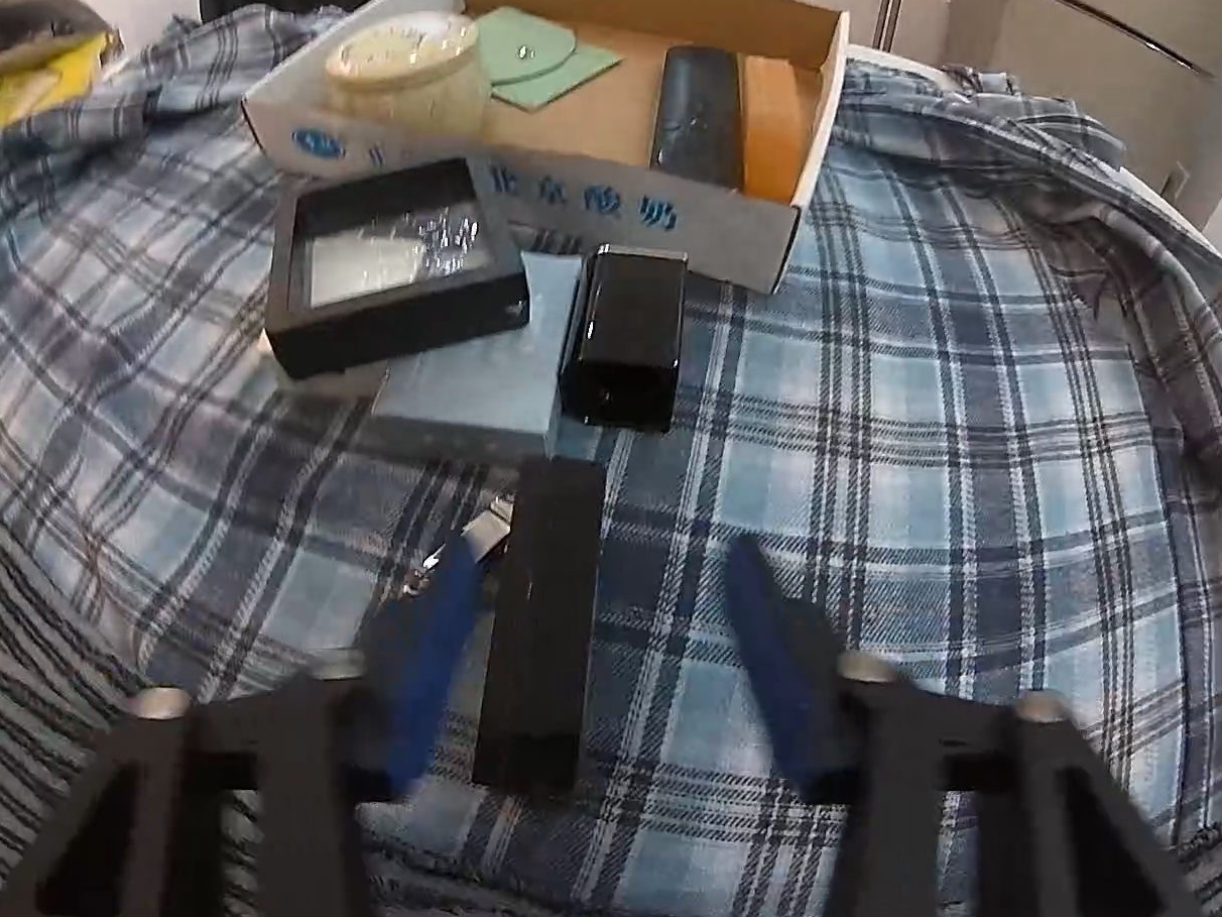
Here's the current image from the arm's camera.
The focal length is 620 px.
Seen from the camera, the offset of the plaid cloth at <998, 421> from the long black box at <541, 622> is 14cm right, 3cm up and 6cm forward.
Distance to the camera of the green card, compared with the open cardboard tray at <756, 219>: farther.
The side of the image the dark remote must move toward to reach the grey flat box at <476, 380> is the left.
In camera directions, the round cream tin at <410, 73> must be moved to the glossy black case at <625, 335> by 8cm right, 11cm down and 6cm back.
